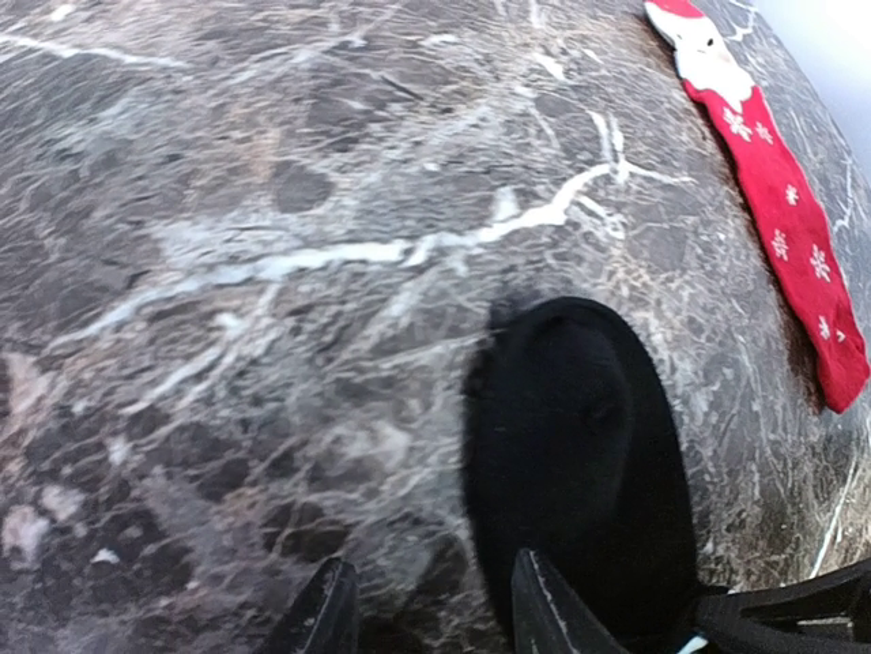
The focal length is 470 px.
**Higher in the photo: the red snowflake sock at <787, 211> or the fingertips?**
the red snowflake sock at <787, 211>

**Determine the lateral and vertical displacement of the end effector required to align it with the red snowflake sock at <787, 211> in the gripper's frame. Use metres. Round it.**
0.18 metres to the right, 0.07 metres up

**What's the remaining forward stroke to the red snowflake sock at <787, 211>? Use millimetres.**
131 millimetres

